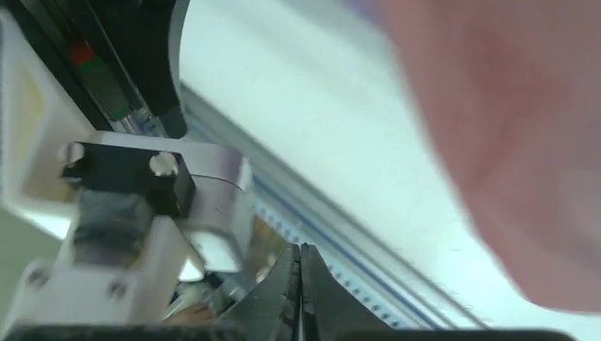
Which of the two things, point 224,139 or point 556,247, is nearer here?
point 556,247

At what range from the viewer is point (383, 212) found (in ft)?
0.881

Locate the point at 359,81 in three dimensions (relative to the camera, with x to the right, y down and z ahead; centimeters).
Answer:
(3.0, -4.4, 21.4)

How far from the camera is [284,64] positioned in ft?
0.813

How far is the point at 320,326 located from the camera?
0.072 meters

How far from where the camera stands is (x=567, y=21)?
0.445 ft

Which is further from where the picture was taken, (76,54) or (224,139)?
(224,139)

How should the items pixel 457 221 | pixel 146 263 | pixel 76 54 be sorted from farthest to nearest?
pixel 457 221 → pixel 76 54 → pixel 146 263

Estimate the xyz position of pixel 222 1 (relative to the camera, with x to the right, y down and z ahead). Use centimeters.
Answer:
(-4.5, -9.7, 25.1)

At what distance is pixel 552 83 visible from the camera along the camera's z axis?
0.150 m

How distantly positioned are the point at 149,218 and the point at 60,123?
0.040 m

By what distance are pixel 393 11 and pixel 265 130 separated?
0.494 ft

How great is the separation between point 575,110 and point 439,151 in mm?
65

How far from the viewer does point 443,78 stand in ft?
0.590

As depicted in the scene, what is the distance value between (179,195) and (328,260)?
0.968 feet

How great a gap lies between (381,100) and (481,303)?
0.476ft

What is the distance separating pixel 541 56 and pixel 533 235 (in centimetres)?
8.9

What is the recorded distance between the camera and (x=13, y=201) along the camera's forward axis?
0.099 m

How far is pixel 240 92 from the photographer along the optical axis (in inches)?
11.86

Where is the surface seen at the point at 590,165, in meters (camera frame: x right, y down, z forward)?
(0.110, -0.002, 0.157)

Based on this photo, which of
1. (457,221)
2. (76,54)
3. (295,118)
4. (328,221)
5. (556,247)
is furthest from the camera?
(328,221)

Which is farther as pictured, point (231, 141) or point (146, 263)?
point (231, 141)

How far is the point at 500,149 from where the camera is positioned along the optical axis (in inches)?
7.12
